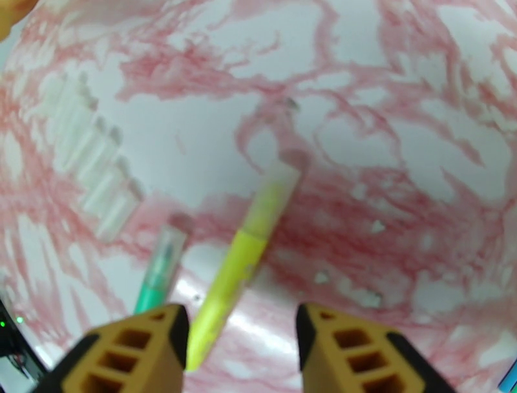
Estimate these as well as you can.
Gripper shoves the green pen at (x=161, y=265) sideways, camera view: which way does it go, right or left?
left
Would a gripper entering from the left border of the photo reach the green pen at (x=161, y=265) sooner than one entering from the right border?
yes
